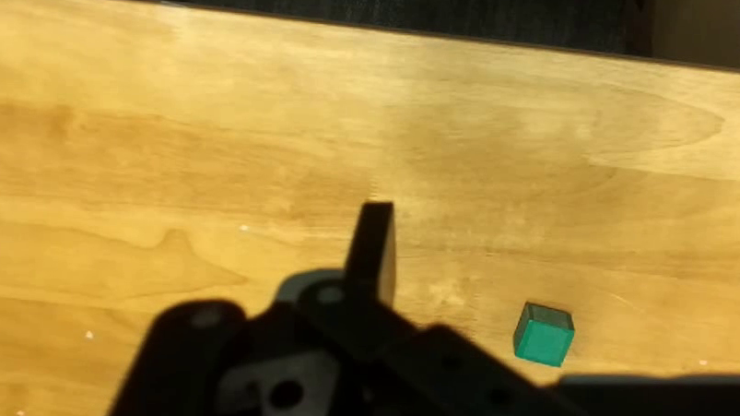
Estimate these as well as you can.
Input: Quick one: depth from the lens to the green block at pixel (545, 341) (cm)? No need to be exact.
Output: 48 cm
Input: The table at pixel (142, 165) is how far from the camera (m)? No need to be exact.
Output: 0.47 m
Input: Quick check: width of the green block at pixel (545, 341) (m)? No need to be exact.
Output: 0.04 m
